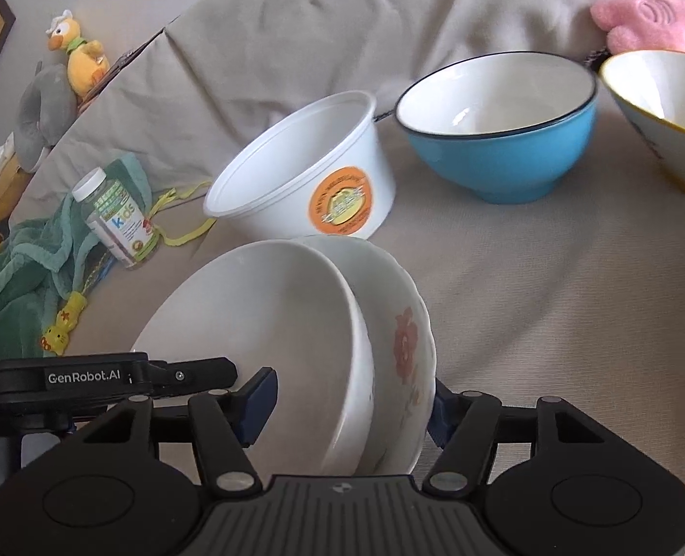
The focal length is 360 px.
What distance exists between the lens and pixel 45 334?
42.5 centimetres

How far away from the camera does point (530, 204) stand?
210 mm

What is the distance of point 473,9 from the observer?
12.16 inches

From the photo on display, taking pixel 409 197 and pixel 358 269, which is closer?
pixel 358 269

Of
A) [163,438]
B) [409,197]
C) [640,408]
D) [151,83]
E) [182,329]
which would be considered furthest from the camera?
[151,83]

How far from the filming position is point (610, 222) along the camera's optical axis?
17.1 centimetres

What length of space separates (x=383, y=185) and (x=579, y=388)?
0.582 feet

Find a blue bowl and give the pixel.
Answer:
(502, 127)

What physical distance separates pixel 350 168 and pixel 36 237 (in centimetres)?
76.7

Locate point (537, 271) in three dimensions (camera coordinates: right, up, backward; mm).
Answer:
(106, 4, -177)

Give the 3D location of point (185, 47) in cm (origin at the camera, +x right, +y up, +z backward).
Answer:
(-24.0, 35.6, -43.5)

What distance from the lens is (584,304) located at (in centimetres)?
15.1

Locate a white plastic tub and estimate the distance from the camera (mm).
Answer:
(308, 176), 199 mm

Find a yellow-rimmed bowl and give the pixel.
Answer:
(672, 118)

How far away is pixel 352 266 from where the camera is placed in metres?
0.154

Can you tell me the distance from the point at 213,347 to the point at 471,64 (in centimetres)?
27.6

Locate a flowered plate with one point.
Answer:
[400, 336]

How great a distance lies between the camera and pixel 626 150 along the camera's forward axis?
196mm

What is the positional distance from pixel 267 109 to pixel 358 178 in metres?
0.348

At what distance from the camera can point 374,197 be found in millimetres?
239

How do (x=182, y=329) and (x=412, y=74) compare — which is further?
(x=412, y=74)

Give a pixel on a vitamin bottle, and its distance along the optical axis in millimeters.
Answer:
(116, 220), 444 millimeters

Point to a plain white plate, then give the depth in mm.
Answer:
[259,341], 179 mm
